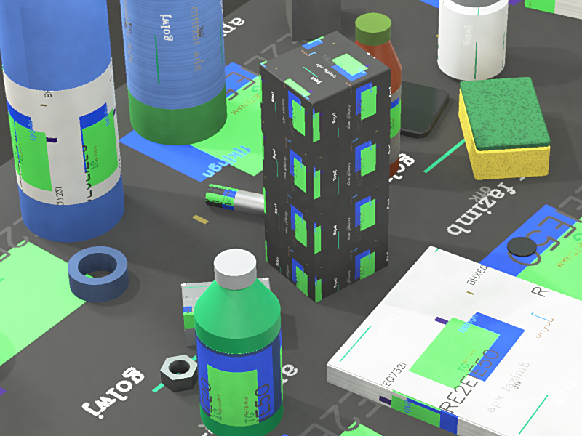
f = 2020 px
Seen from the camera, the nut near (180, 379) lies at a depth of 5.1 feet.
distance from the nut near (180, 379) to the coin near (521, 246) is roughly 1.1 feet
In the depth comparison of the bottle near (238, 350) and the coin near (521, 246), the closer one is the bottle.
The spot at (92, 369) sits 5.2 feet from the camera.
